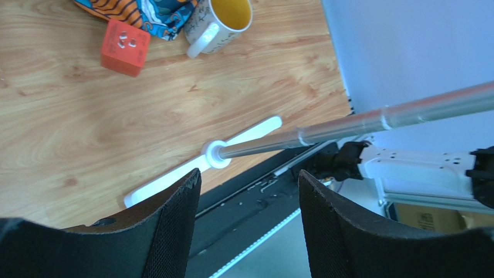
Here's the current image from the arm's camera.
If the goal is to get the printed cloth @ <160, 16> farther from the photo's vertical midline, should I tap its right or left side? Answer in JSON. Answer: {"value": "right"}
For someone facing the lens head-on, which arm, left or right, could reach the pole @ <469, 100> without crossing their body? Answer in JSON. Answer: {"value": "left"}
